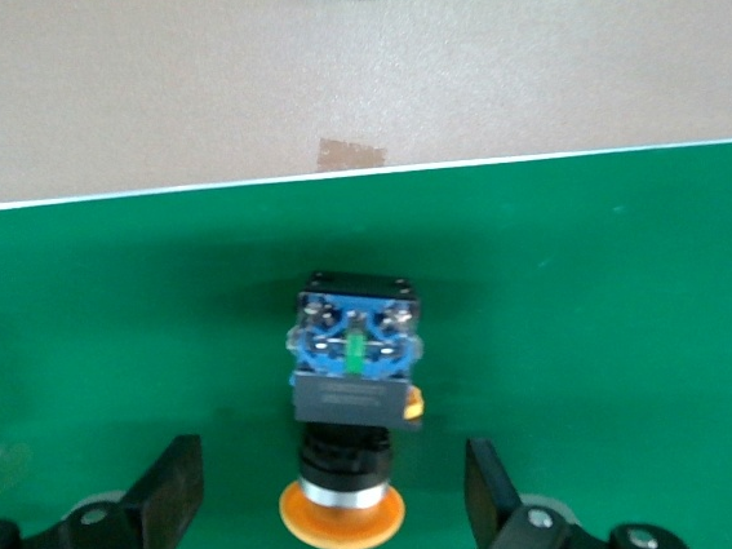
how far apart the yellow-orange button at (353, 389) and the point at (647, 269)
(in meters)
0.100
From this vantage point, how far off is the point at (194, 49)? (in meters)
0.213
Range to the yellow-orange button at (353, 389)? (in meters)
0.147
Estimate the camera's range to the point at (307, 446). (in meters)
0.157
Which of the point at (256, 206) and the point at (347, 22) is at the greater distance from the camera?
point at (347, 22)
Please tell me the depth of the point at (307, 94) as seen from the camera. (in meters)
0.216
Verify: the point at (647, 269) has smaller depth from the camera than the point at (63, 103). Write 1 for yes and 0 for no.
1
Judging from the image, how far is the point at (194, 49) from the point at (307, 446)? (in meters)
0.169
